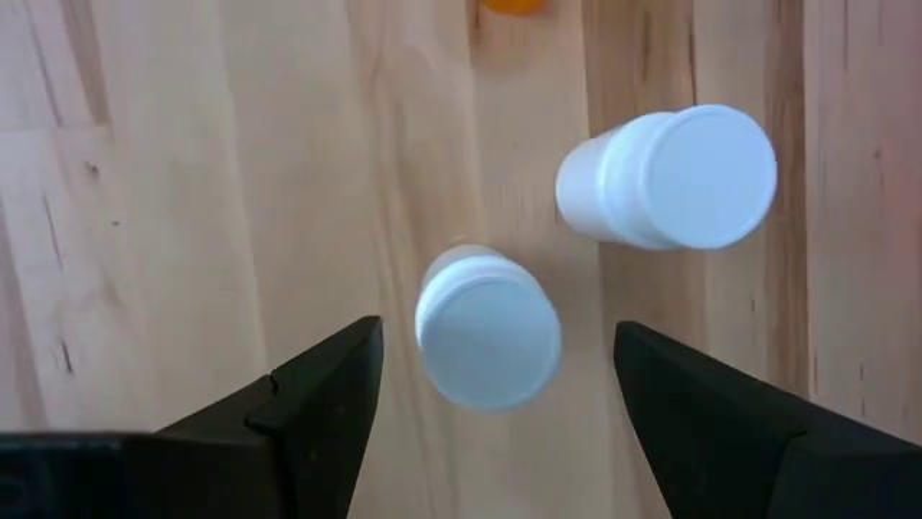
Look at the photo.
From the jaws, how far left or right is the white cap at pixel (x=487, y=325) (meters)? 0.004 meters left
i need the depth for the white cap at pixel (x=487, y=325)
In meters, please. approx. 0.114 meters
